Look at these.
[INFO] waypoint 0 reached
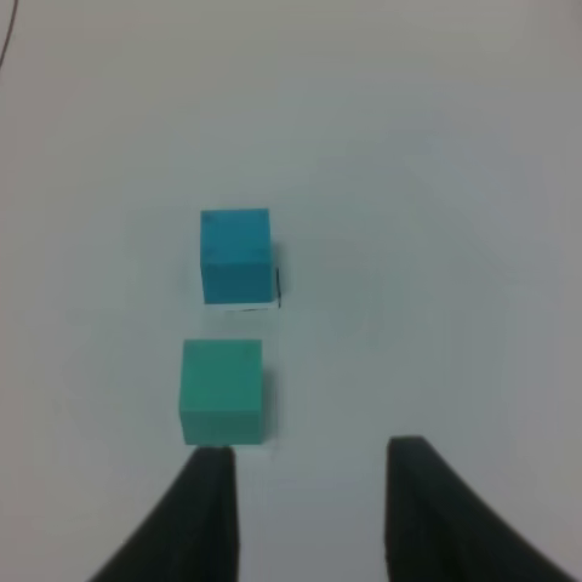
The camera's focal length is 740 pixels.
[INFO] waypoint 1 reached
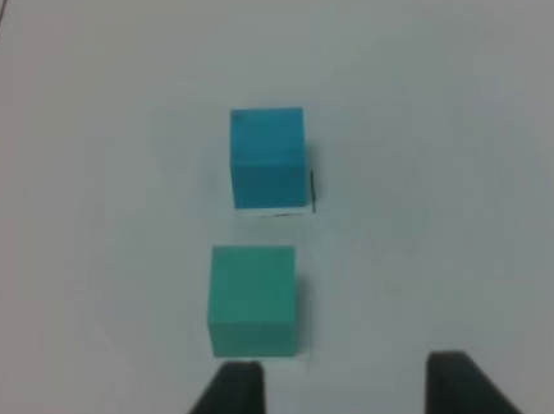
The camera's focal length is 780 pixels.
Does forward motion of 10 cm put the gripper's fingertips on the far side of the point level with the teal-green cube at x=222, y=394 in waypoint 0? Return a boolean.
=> False
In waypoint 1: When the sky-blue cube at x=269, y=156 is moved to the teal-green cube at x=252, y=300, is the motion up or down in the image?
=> down
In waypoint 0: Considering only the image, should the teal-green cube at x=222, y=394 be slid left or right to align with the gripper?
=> right
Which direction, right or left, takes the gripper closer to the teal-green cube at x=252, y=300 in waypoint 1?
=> left
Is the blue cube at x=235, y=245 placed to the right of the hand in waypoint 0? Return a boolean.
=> False
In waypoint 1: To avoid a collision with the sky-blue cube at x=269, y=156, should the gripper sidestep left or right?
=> right
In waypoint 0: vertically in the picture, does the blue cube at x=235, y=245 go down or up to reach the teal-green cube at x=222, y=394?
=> down
